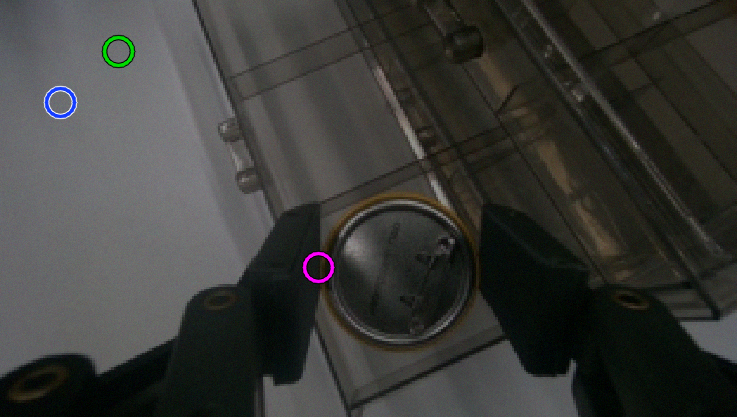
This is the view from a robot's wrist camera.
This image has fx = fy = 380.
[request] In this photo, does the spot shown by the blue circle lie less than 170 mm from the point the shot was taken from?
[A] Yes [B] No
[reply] [B] No
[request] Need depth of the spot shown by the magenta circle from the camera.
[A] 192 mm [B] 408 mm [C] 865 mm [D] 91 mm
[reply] [D] 91 mm
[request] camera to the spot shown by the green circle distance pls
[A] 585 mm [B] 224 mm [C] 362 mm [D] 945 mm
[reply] [B] 224 mm
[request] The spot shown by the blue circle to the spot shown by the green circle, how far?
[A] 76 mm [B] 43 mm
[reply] [B] 43 mm
